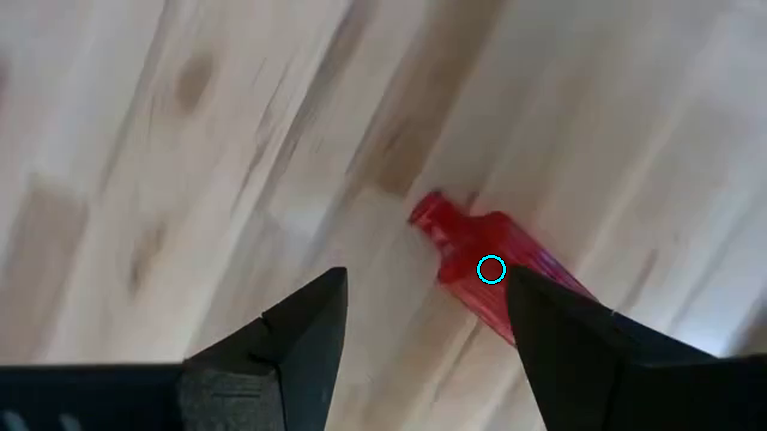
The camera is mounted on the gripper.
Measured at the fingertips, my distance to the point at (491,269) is 14.6 cm.
